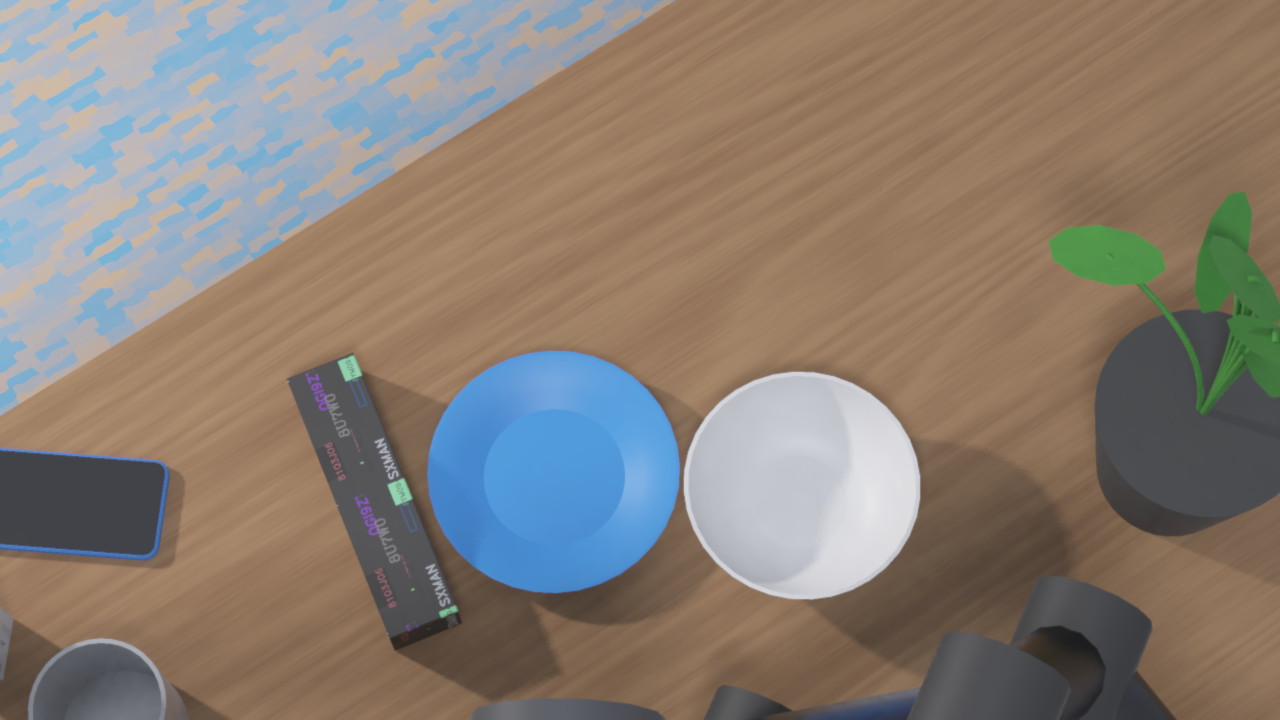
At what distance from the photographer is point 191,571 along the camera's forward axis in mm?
1832

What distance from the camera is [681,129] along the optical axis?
1.94 meters

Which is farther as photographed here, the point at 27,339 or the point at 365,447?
the point at 27,339

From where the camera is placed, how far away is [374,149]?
2.87 m

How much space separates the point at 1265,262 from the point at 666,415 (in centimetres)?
45.0

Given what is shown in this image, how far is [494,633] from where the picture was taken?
181.7cm

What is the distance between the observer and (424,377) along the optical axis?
187.8 cm

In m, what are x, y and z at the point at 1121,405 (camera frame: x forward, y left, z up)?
(1.732, -0.318, -0.030)

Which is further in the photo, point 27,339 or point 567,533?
point 27,339

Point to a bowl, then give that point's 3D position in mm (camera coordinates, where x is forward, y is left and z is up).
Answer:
(802, 485), at (1846, -114, -88)

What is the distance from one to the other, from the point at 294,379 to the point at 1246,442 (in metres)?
0.65

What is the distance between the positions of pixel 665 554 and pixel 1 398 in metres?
1.18

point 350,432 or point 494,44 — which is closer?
point 350,432

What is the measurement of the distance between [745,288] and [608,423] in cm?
14.4

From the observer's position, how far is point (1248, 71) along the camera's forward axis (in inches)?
76.86

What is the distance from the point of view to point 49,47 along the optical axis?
9.565ft

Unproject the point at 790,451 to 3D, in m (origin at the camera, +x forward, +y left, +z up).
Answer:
(1.854, -0.106, -0.065)

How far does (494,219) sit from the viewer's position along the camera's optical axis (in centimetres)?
191.7
